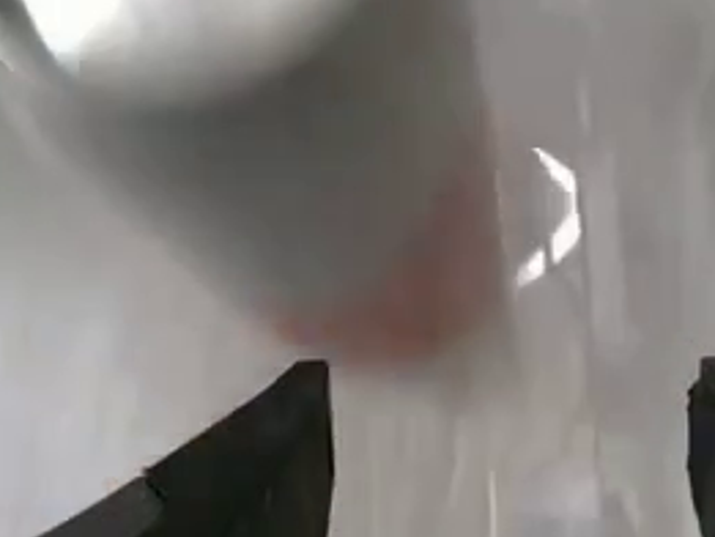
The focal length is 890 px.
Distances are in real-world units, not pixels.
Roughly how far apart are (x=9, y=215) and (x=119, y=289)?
0.039 m

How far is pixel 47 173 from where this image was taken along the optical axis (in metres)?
0.243

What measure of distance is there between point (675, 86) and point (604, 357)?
0.073 metres

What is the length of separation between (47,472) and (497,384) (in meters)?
0.108

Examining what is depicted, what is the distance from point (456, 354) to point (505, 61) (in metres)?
0.079

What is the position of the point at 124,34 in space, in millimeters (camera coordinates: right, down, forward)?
(-30, -31, 119)

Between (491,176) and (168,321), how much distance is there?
87 millimetres

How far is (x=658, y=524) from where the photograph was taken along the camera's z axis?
0.611 feet

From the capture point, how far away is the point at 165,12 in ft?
0.389

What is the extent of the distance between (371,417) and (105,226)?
0.285 feet

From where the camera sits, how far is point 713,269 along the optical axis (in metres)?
0.201

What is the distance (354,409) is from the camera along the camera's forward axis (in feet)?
0.679

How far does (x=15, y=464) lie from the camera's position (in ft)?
0.718

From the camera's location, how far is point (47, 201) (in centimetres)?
24.0

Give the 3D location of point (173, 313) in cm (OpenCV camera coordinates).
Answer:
(-4.5, 1.1, 22.3)

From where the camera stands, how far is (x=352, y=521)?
199 mm

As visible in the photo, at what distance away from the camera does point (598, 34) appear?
0.226 metres

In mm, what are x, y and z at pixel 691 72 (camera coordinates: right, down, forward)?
(85, -50, 218)
